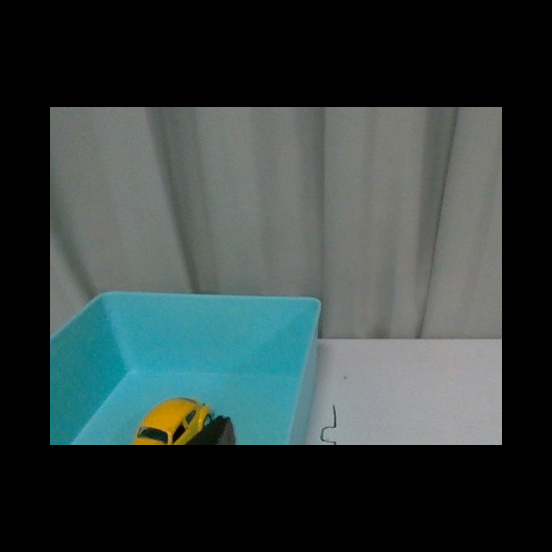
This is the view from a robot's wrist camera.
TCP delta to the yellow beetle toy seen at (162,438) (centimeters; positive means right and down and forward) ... (-16.7, +21.5, +21.5)
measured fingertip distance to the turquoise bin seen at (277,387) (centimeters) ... 42.1
